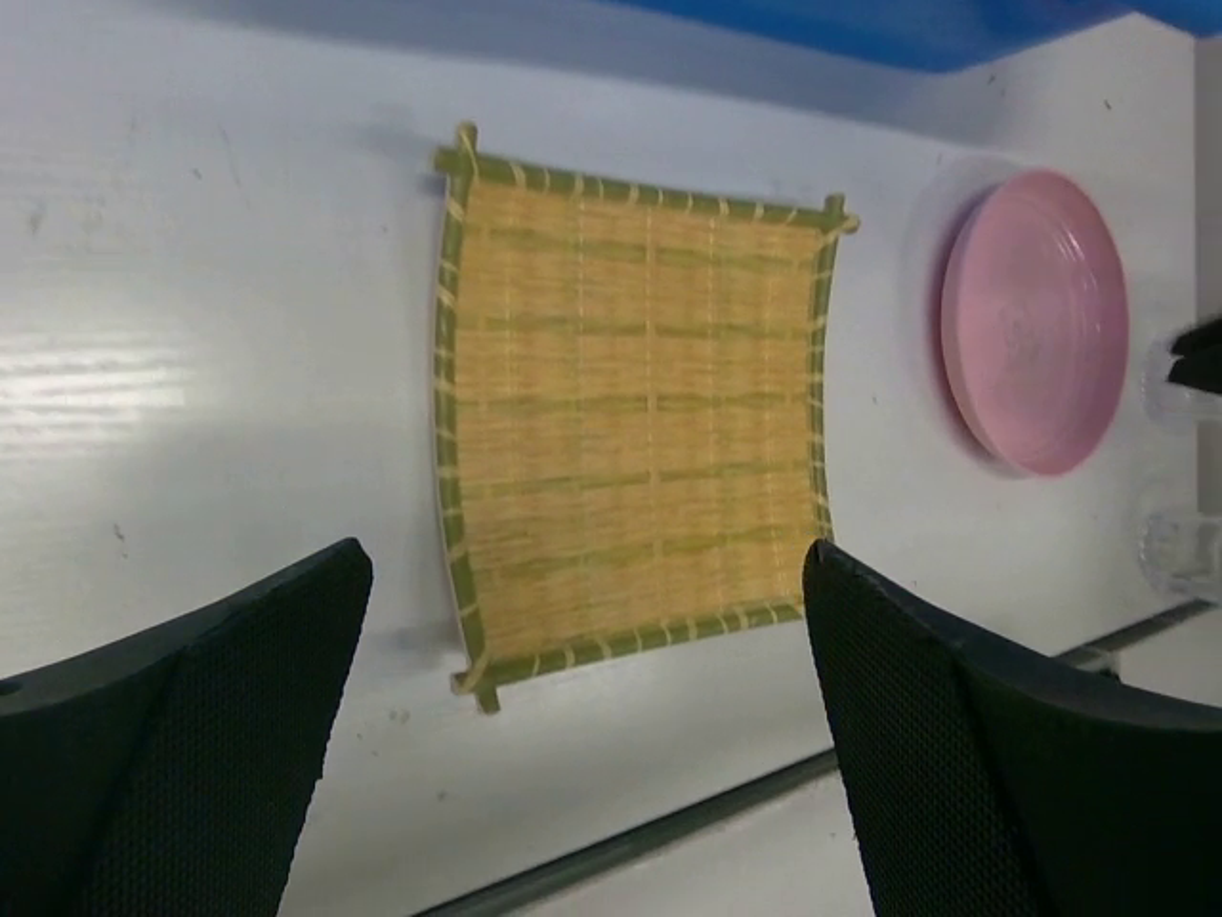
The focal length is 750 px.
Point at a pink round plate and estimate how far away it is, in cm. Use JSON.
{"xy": [1033, 287], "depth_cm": 50.8}
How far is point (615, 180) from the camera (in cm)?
33.1
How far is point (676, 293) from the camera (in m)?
0.354
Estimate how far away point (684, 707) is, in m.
0.368
